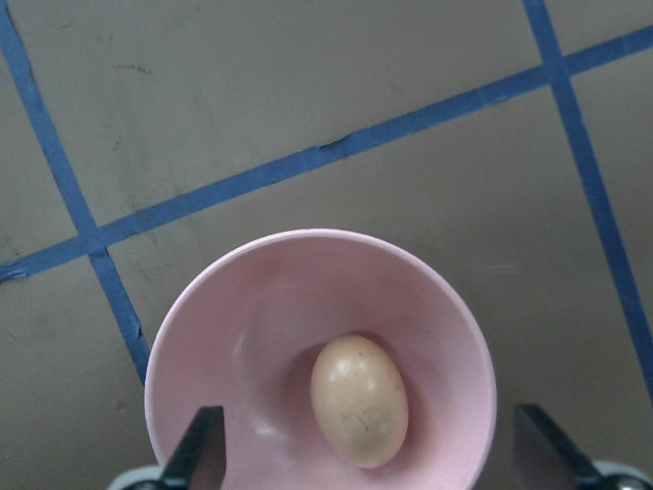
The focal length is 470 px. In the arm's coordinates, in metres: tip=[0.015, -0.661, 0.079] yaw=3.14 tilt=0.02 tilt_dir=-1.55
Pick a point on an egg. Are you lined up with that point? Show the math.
Egg: pixel (359, 400)
Where the gripper would land: (358, 374)
Error right in the image ≈ 0.000 m
Error up in the image ≈ -0.011 m
Image right, in the arm's axes = (cos(yaw), sin(yaw)) = (cos(3.14), sin(3.14)) = (-1.000, 0.002)
Image up, in the arm's axes = (-sin(yaw), cos(yaw)) = (-0.002, -1.000)
Move = error right · image right + error up · image up = 0.000 · (-1.000, 0.002) + (-0.011) · (-0.002, -1.000) = (0.000, 0.011) m
New position = tip + move = (0.015, -0.661) + (0.000, 0.011) = (0.015, -0.650) m
Distance to move = √(0.000² + 0.011²) = 0.011 m
Lined up (within 0.02 m)? 0.011 < 0.02, so yes
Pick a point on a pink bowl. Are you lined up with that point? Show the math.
Pink bowl: pixel (241, 337)
Where the gripper would land: (358, 374)
Error right in the image ≈ -0.055 m
Error up in the image ≈ 0.009 m
Image right, in the arm's axes = (cos(yaw), sin(yaw)) = (cos(3.14), sin(3.14)) = (-1.000, 0.002)
Image up, in the arm's axes = (-sin(yaw), cos(yaw)) = (-0.002, -1.000)
Move = error right · image right + error up · image up = -0.055 · (-1.000, 0.002) + 0.009 · (-0.002, -1.000) = (0.055, -0.009) m
New position = tip + move = (0.015, -0.661) + (0.055, -0.009) = (0.070, -0.670) m
Distance to move = √(0.055² + (-0.009)²) = 0.056 m
Lined up (within 0.02 m)? 0.056 ≥ 0.02, so no
